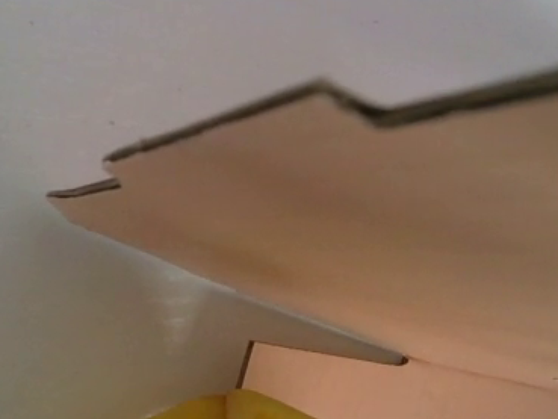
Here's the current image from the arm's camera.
Say the depth of the spot at pixel (123, 415). Measure in inches.
3.7 in
Which is closer to the camera if you compare the spot at pixel (29, 313) and the spot at pixel (369, 406)?
The spot at pixel (29, 313)
Is the spot at pixel (53, 347) more than 6.4 in from where the picture was taken?
No
What's the camera's distance to the spot at pixel (85, 254), in inches?
3.5 in
Less than 9 in from the camera: is that where the spot at pixel (106, 294) is?
Yes
